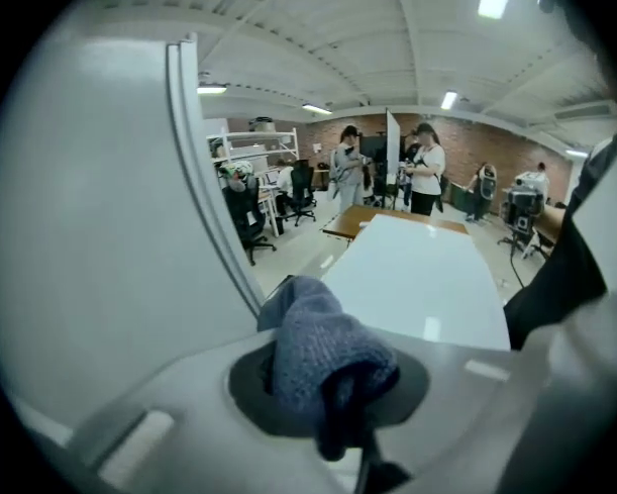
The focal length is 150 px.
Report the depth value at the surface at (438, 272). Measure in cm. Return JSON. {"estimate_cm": 21.1}
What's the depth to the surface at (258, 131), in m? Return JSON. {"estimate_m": 2.768}
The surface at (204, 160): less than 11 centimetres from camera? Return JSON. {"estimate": false}
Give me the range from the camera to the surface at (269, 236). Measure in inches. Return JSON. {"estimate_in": 99.8}
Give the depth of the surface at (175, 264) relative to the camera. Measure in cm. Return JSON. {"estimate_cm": 21.7}
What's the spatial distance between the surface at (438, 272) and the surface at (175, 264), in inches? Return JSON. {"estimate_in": 18.0}
